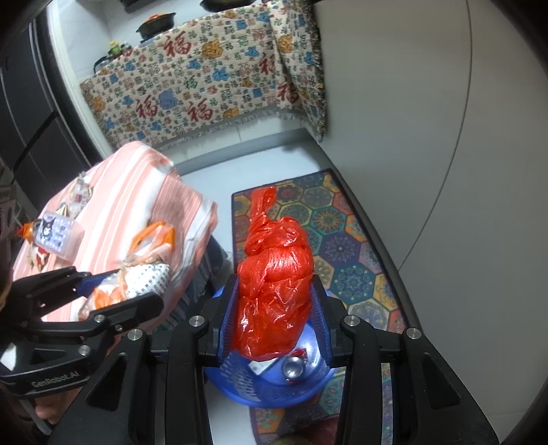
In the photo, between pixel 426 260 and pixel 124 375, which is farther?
pixel 426 260

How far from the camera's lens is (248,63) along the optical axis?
0.70 m

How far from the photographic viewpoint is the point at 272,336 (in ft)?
0.30

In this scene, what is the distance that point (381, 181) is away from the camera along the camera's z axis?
1.480ft

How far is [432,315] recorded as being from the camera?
0.32 meters

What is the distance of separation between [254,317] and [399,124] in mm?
398

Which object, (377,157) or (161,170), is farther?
(377,157)

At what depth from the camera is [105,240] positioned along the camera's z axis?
0.20m

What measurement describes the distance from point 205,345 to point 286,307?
0.142 feet

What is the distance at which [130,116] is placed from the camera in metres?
0.74

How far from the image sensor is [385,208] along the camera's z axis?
472 mm

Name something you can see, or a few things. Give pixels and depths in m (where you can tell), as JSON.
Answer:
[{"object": "blue trash basket", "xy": [271, 387]}, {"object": "metal can", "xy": [293, 368]}, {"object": "knotted red bag", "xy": [274, 284], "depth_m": 0.098}, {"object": "patterned mat", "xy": [343, 240], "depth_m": 0.675}, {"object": "small patterned box", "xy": [57, 231]}, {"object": "striped pink-and-white cloth", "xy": [137, 212], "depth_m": 0.226}]

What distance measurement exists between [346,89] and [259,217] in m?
0.52

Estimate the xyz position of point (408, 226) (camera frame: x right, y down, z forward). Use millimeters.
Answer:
(290, 2, 381)

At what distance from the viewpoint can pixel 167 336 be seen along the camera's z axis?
0.214 feet

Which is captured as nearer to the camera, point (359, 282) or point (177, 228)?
point (177, 228)

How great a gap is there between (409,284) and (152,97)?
1.17 m

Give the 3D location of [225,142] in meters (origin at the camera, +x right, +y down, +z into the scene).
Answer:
(-0.245, -0.433, 1.017)
